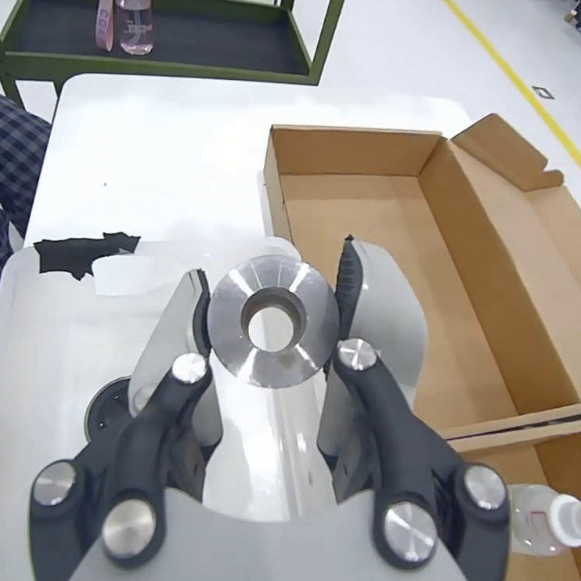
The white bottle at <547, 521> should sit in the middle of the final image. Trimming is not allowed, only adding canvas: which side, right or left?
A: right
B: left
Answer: A
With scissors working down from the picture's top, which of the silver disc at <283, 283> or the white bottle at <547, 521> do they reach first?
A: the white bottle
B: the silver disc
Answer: B
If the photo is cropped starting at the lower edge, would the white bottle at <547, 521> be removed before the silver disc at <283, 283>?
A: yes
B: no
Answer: A
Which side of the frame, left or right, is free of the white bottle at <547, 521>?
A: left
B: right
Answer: A
